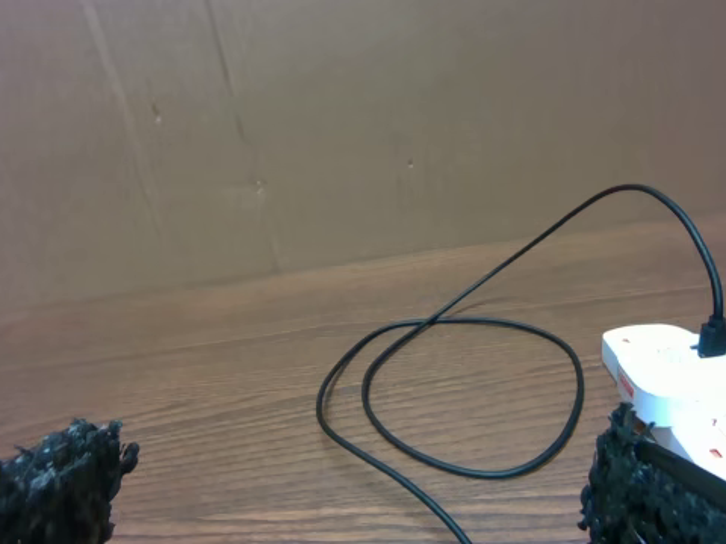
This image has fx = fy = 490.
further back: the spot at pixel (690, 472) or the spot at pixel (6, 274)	The spot at pixel (6, 274).
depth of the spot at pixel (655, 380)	11 inches.
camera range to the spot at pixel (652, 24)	20 inches.
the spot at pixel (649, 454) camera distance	3 inches.
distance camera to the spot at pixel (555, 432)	13 inches.
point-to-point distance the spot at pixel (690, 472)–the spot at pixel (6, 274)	33 inches.
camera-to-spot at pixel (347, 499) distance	12 inches.
